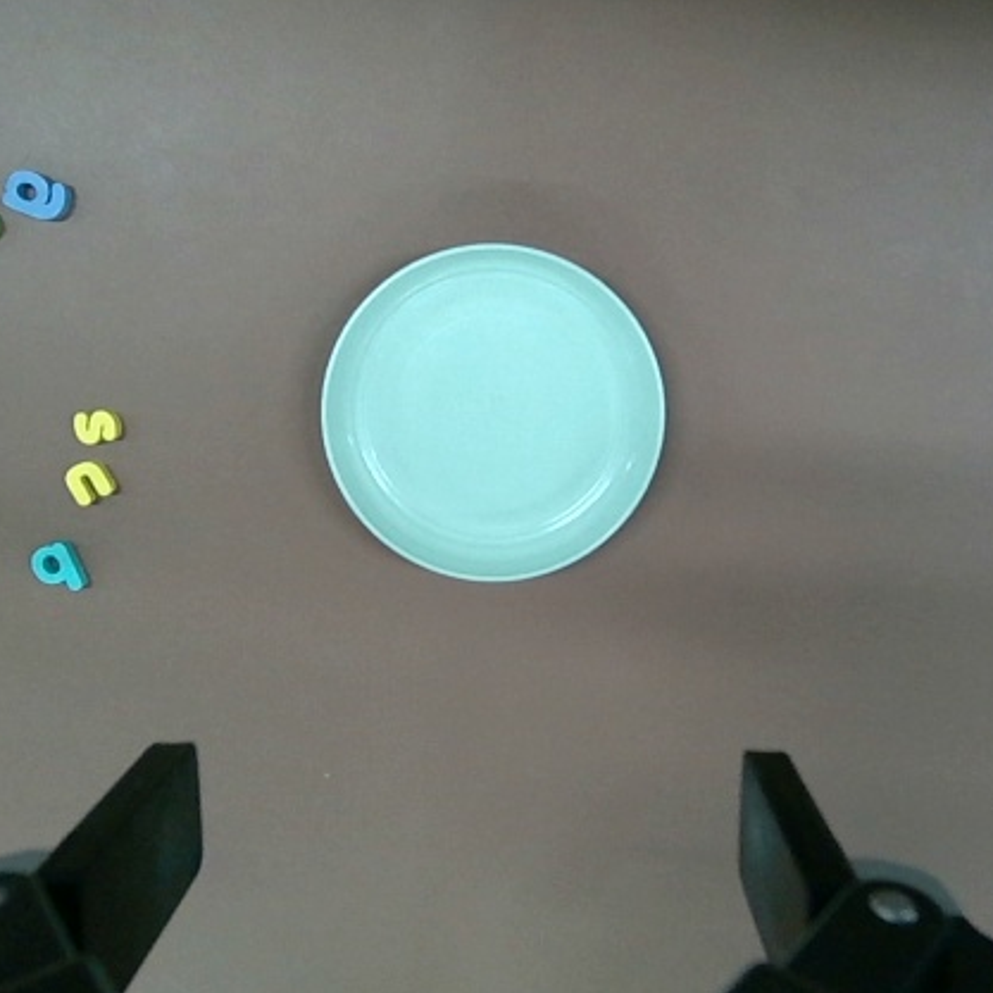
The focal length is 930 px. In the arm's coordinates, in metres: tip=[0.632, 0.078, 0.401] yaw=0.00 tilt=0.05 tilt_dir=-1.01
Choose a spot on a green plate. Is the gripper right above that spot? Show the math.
Green plate: at (496, 413)
Going straight down, the gripper lands at: (498, 432)
Error right in the image ≈ -0.001 m
Error up in the image ≈ 0.012 m
Image right, in the arm's axes = (cos(yaw), sin(yaw)) = (cos(0.00), sin(0.00)) = (1.000, 0.000)
Image up, in the arm's axes = (-sin(yaw), cos(yaw)) = (0.000, 1.000)
Move = error right · image right + error up · image up = -0.001 · (1.000, 0.000) + 0.012 · (0.000, 1.000) = (-0.001, 0.012) m
New position = tip + move = (0.632, 0.078) + (-0.001, 0.012) = (0.631, 0.090) m
Distance to move = √((-0.001)² + 0.012²) = 0.012 m
Lined up (within 0.02 m)? 0.012 < 0.02, so yes
